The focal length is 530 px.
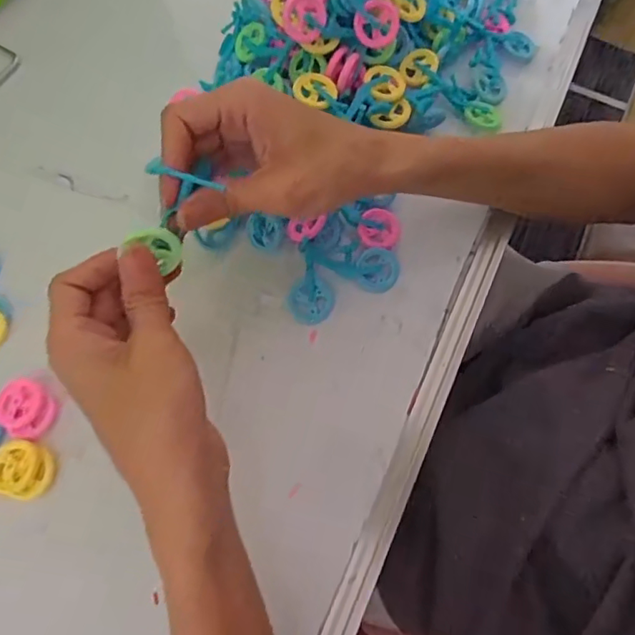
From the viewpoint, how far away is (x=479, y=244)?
0.368m

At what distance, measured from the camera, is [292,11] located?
12.87 inches

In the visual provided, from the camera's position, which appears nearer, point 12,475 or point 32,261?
point 12,475

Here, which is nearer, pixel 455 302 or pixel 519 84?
pixel 455 302

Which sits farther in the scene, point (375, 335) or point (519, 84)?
point (519, 84)

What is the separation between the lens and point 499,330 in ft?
1.287

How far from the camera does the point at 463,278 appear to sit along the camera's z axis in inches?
14.33

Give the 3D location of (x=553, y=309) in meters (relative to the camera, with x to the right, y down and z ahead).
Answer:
(0.172, -0.007, 0.381)

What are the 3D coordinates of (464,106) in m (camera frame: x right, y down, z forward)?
(0.114, -0.162, 0.393)

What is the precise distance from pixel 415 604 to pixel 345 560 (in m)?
0.046

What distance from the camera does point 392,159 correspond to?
0.908 ft

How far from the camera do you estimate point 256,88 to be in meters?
0.260

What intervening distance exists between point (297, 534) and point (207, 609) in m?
0.099

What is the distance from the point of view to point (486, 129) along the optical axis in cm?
39.2

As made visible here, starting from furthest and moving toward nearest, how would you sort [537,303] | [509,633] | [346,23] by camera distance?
[537,303], [346,23], [509,633]

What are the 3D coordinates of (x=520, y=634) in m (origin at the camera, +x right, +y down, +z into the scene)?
(0.112, 0.171, 0.302)

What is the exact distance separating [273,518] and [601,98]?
1.059 m

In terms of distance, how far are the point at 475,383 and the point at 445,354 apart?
2.04 inches

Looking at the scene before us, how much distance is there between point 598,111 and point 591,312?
2.750 ft

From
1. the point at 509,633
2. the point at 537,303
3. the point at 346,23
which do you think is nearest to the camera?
the point at 509,633

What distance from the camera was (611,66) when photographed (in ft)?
3.250

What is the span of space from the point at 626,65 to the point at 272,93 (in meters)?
1.031

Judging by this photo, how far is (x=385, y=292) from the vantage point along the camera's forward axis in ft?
1.181
